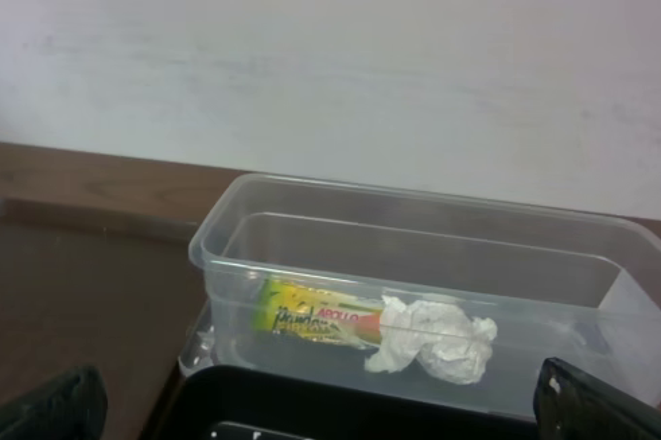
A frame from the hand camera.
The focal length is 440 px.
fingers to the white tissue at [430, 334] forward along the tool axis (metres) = 0.142
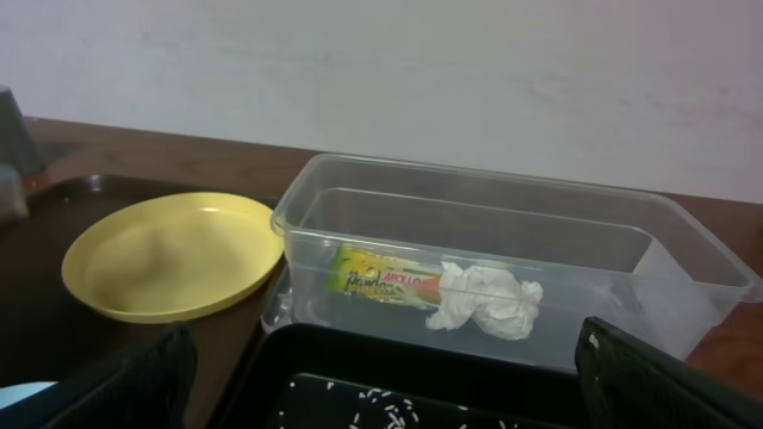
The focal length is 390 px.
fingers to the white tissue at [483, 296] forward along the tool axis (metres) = 0.142
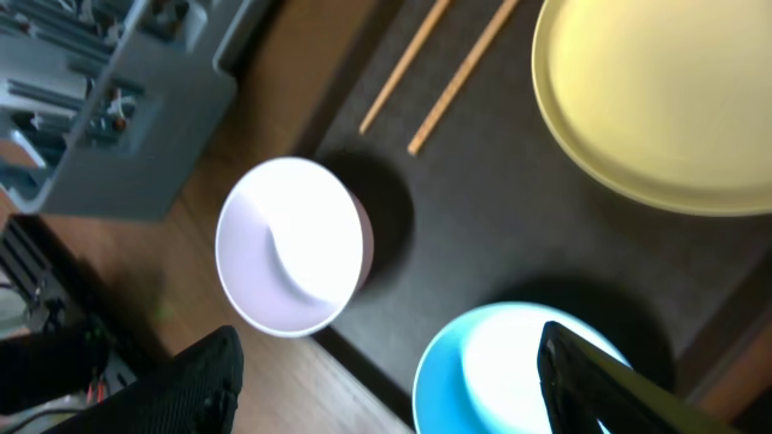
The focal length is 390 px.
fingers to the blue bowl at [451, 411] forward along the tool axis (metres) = 0.100
